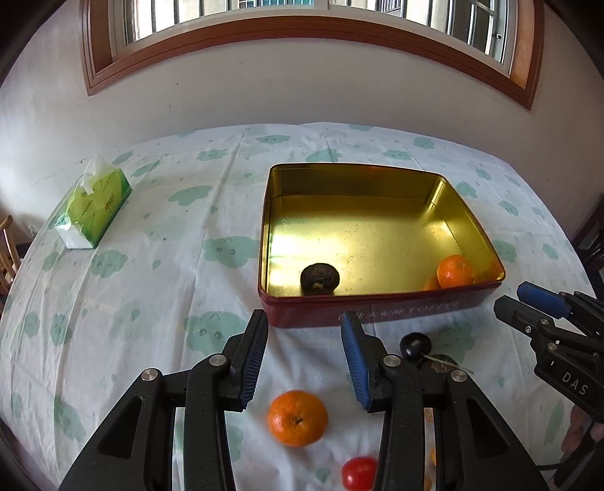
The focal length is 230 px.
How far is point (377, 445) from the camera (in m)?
0.126
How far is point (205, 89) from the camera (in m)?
0.473
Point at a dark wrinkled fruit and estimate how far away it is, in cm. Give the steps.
Position in the image: (319, 278)
Endpoints: (300, 279), (339, 278)
Size in the image = √((339 − 300)² + (279 − 278)²) = 39 px
Real size ≈ 3.4 cm
Distance from the camera = focal length × real size ÷ size in the image = 230 × 3.4 ÷ 39 = 20.1 cm
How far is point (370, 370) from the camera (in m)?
0.072
